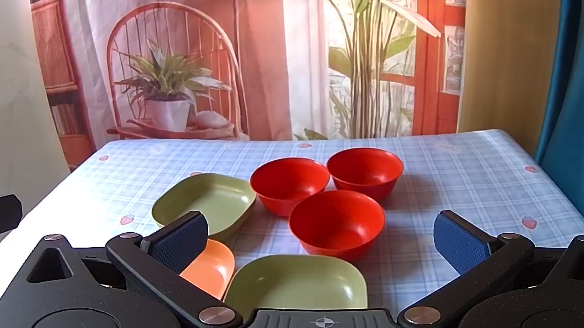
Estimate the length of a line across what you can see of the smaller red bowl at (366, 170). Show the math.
Actual span ≈ 11.7 cm
Edge pixels: (328, 159), (396, 180)
Apparent span = √((396 - 328)² + (180 - 159)²) = 71 px
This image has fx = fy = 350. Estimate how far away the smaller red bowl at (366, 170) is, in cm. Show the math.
Depth = focal length × actual span / apparent span = 350 × 11.7 / 71 = 57.7 cm
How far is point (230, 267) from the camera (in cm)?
39.2
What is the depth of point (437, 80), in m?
0.763
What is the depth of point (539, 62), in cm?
76.1
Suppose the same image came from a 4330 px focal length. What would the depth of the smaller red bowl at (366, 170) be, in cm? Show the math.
Depth = focal length × actual span / apparent span = 4330 × 11.7 / 71 = 713.5 cm
